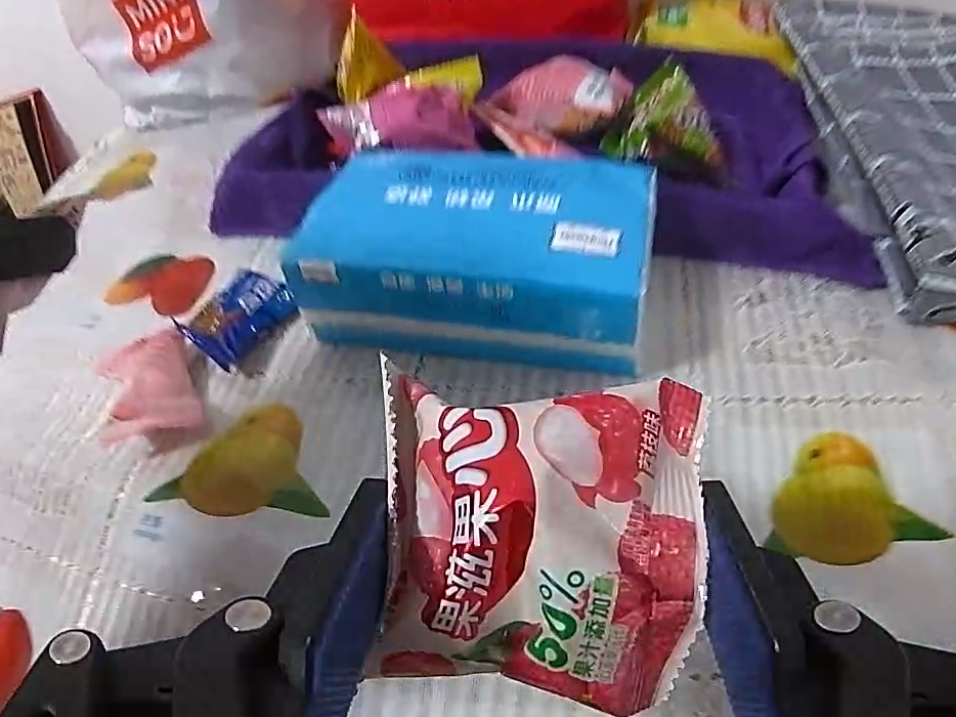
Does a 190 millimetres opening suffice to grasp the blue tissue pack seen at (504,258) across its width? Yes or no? yes
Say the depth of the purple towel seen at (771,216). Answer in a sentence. The estimated depth of the purple towel seen at (771,216) from the camera is 295 millimetres.
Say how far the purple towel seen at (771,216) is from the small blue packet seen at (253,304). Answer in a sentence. In the real scene, the purple towel seen at (771,216) and the small blue packet seen at (253,304) are separated by 263 millimetres, point to point.
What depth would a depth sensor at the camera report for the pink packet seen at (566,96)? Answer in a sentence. The estimated depth of the pink packet seen at (566,96) from the camera is 370 millimetres.
